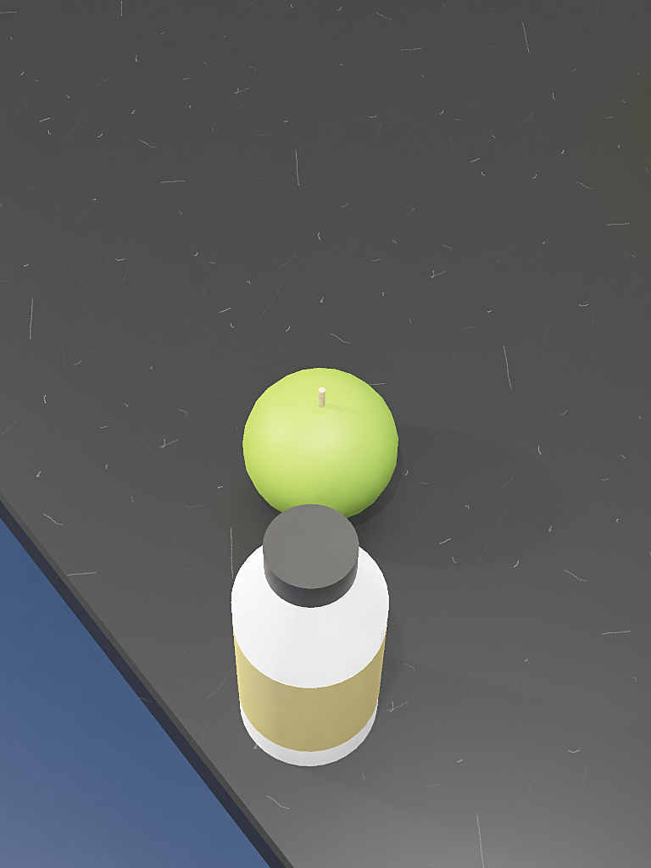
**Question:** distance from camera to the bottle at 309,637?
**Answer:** Measured from the camera, the bottle at 309,637 is 462 mm away.

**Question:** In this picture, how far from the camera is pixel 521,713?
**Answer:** Looking through the camera, pixel 521,713 is about 552 mm away.

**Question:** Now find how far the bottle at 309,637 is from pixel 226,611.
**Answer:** The bottle at 309,637 lies at a distance from pixel 226,611 of about 117 mm.

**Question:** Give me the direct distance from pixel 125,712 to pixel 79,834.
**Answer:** Going straight from pixel 125,712 to pixel 79,834 covers 117 mm.

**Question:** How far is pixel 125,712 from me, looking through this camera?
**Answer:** The distance from the camera to pixel 125,712 comes out to 1320 mm.

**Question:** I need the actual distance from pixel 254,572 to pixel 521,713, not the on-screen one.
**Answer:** distance from pixel 254,572 to pixel 521,713 is roughly 140 mm

